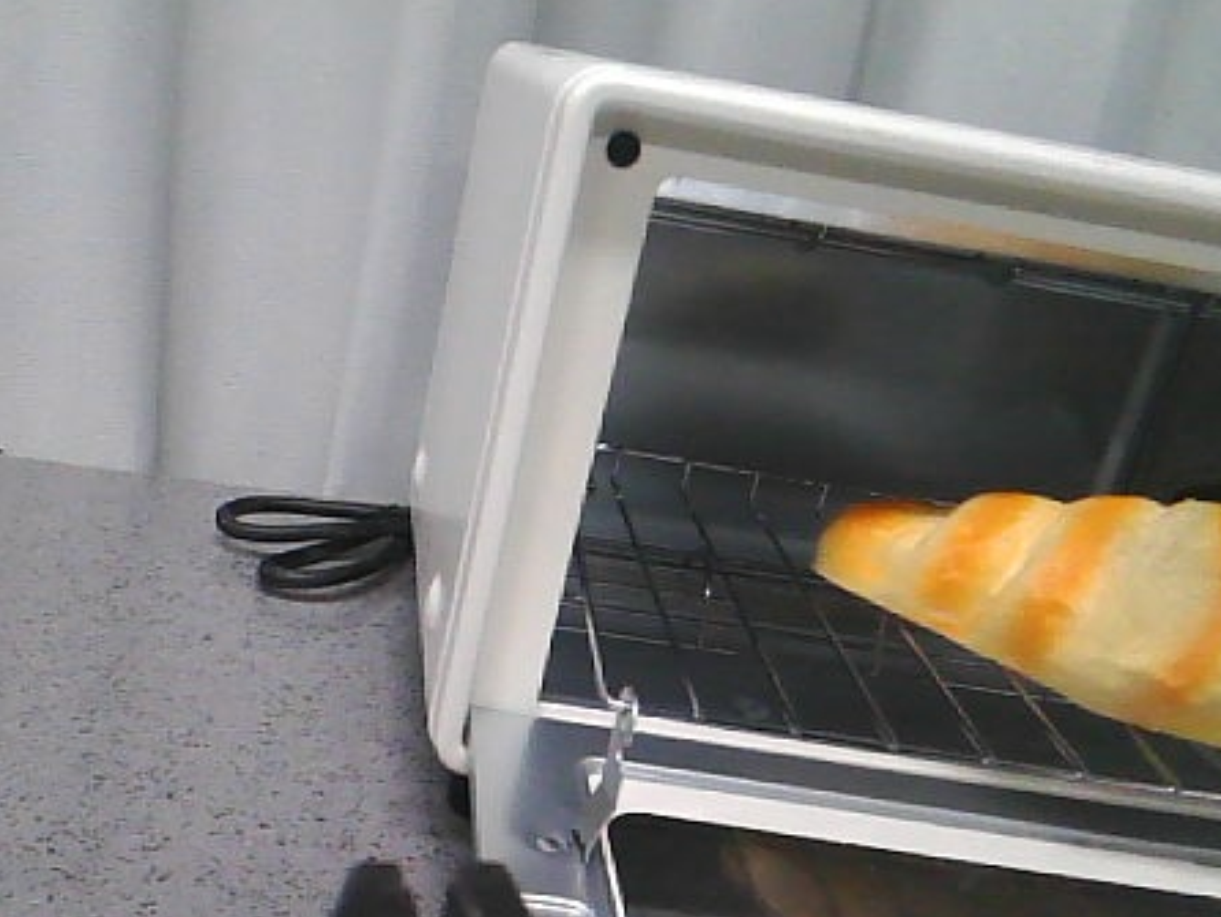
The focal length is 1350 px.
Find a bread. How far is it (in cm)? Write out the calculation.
Pixel: (1153, 611)
Edges: (1054, 687), (1103, 496)
Span in the image = √((1103 - 1054)² + (687 - 496)²) = 197 px
Real span ≈ 5.2 cm
Depth = focal length · real span / span in the image = 1350 · 5.2 / 197 = 35.6 cm
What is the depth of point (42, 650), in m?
0.448
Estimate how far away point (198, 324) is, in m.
0.601
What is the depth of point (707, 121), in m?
0.297
